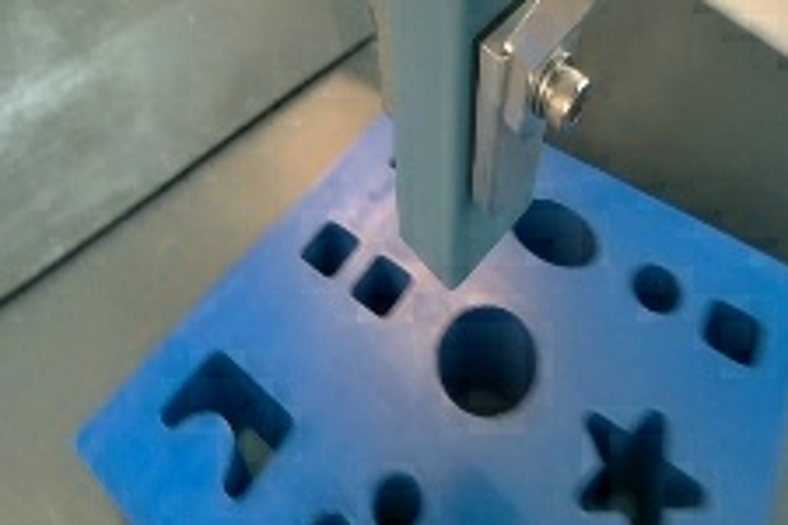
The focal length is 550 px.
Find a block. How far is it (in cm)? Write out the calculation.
Pixel: (562, 463)
Edges: (143, 363), (771, 492)
Span in pixels = √((771 − 143)² + (492 − 363)²) = 641 px
Real span ≈ 25.0 cm
Distance from the camera = focal length × real span / span in pixels = 550 × 25.0 / 641 = 21.5 cm
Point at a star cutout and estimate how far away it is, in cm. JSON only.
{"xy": [635, 477], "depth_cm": 22.5}
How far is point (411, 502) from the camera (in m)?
0.204
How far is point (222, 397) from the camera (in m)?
0.244
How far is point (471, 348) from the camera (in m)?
0.256
